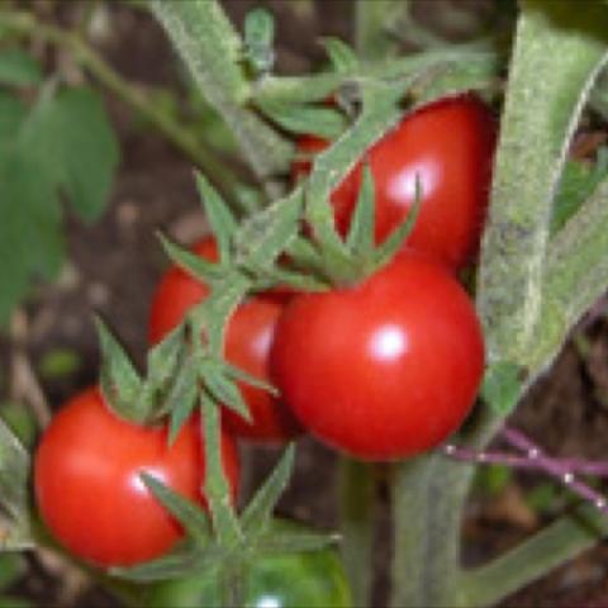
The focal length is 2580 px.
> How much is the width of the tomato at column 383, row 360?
About 1.1 inches.
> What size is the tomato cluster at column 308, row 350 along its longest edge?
About 3.3 inches.
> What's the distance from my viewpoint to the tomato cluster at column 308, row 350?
About 14.2 inches.
